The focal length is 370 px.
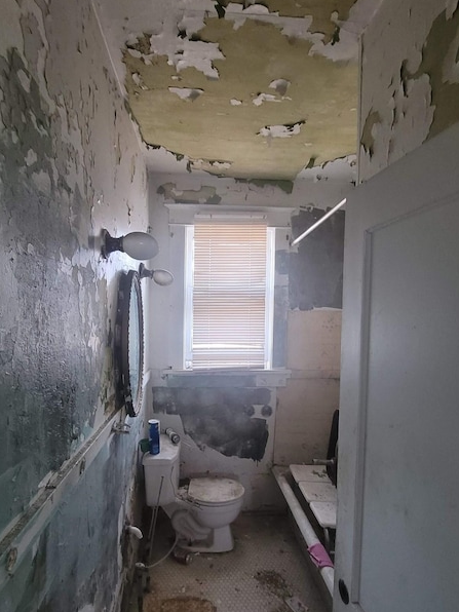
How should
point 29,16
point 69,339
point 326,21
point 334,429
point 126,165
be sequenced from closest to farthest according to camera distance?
point 29,16
point 69,339
point 326,21
point 126,165
point 334,429

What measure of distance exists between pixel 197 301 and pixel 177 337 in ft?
0.94

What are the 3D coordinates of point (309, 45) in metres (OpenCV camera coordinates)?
(0.26, -0.82, 1.24)

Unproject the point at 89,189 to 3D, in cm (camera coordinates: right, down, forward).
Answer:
(-40, -33, 107)

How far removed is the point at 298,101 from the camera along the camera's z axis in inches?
61.8

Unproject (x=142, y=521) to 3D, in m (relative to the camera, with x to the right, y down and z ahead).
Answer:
(-0.51, 1.27, 2.06)

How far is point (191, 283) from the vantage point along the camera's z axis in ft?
8.35

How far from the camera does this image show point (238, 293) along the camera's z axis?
2563 mm

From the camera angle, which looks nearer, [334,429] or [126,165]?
[126,165]

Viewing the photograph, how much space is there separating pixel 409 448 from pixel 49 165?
0.93 meters

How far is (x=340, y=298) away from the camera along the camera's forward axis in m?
2.59

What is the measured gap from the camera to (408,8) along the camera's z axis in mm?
905

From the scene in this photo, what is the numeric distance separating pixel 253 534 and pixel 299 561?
347 mm

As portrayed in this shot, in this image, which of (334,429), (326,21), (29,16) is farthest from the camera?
(334,429)

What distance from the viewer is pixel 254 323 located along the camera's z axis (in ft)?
8.45

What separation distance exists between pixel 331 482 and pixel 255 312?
46.7 inches

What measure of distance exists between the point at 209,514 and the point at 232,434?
0.57m

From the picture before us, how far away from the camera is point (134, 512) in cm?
182

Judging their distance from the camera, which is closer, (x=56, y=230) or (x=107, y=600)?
(x=56, y=230)

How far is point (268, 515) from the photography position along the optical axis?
246cm

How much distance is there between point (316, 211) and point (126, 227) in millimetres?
1443

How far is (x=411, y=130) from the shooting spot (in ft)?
2.81

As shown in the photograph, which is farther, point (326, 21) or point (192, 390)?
point (192, 390)
